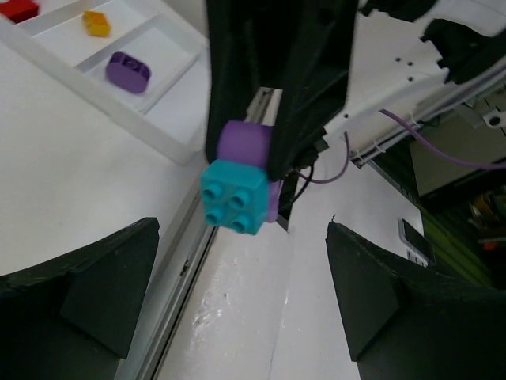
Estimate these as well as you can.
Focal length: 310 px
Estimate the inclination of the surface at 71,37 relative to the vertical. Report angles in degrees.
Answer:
~89 degrees
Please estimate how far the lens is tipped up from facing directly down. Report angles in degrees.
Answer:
~49 degrees
